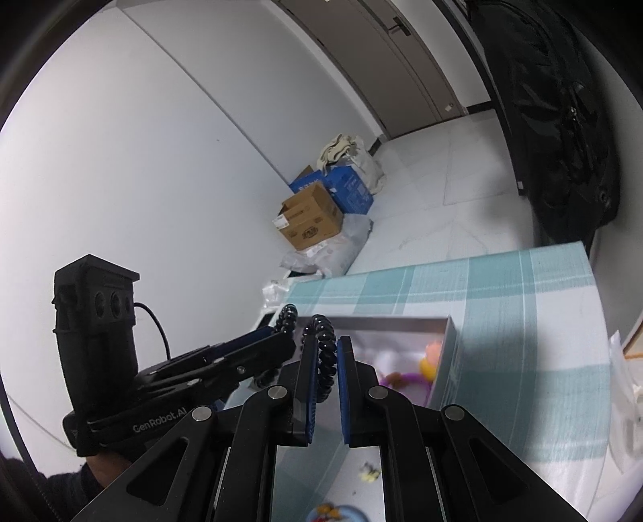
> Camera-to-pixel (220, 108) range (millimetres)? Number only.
1009
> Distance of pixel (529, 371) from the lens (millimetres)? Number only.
134
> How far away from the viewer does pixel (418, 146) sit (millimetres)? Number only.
1663
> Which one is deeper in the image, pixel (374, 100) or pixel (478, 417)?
pixel (374, 100)
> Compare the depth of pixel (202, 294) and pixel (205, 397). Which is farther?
pixel (202, 294)
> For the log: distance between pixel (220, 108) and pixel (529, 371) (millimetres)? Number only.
1513
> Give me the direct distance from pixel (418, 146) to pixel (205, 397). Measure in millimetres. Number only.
2066
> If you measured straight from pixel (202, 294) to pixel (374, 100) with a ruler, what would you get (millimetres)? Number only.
2228
